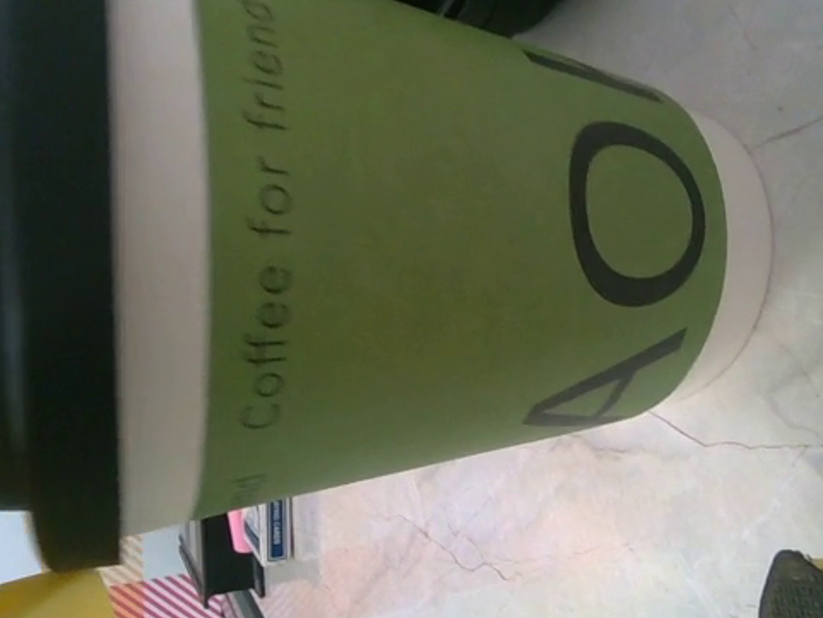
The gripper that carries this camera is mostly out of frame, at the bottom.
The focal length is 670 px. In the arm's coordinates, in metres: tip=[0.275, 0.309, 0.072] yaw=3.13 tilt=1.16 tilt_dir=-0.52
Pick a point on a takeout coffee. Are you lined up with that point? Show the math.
Takeout coffee: at (438, 255)
Going straight down, the gripper lands at: (751, 537)
Offset right in the picture ≈ 0.013 m (measured parallel to the ground, though from here the point appears left of the landing spot)
Offset up in the picture ≈ 0.045 m
Picture right, in the arm's axes = (cos(yaw), sin(yaw)) = (cos(3.13), sin(3.13)) = (-1.000, 0.012)
Picture up, in the arm's axes = (-sin(yaw), cos(yaw)) = (-0.012, -1.000)
Move = offset right × picture right + offset up × picture up = 0.013 × (-1.000, 0.012) + 0.045 × (-0.012, -1.000) = (-0.014, -0.045) m
Goal = tip + move = (0.275, 0.309) + (-0.014, -0.045) = (0.261, 0.264) m
Distance to move = √((-0.014)² + (-0.045)²) = 0.047 m
Lined up (within 0.02 m)? 0.047 ≥ 0.02, so no
